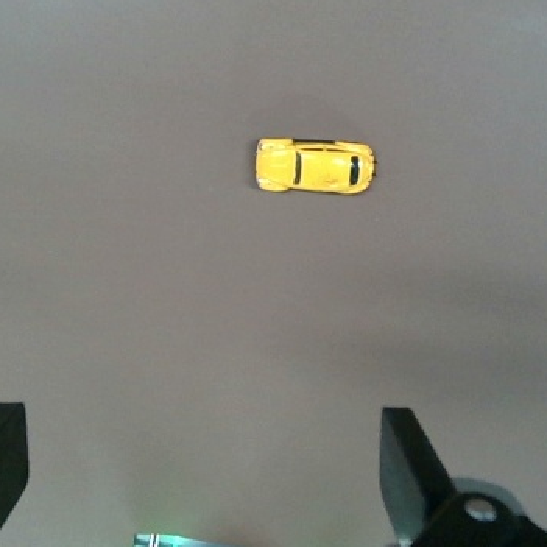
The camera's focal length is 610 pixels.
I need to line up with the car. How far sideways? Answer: Right: 7.2 cm.
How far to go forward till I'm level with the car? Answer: 36.8 cm.
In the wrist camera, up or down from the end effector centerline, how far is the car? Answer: Up: 4.9 cm.
